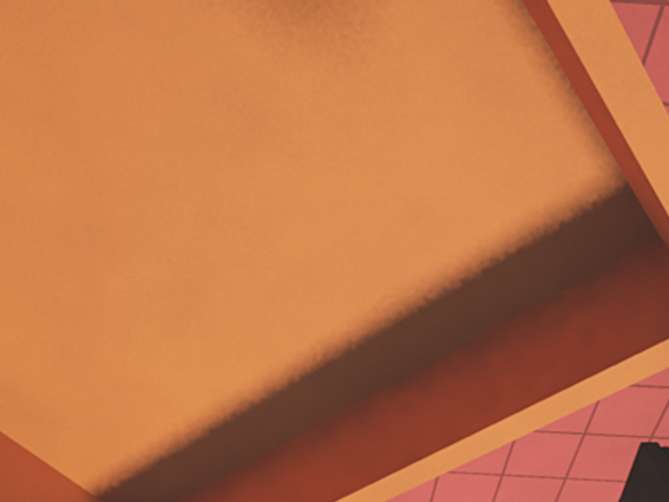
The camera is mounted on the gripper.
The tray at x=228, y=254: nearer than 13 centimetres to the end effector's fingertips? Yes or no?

Yes.

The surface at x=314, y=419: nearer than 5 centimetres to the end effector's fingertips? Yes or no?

No.

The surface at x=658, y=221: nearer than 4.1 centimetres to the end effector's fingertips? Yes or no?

No.

